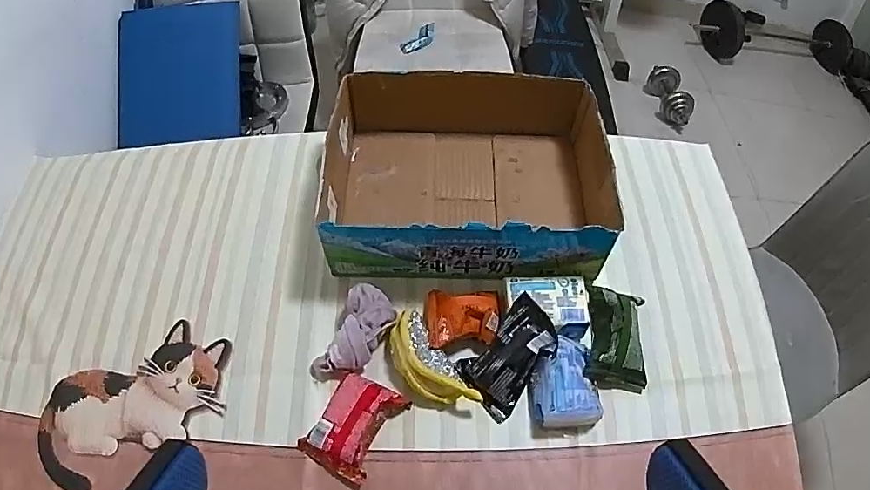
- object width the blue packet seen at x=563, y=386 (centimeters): 6
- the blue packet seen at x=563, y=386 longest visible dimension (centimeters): 10
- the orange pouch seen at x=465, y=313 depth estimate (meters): 0.58
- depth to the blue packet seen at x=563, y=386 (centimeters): 53
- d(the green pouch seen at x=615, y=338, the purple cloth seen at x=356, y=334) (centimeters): 28
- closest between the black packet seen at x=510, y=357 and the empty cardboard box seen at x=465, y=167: black packet
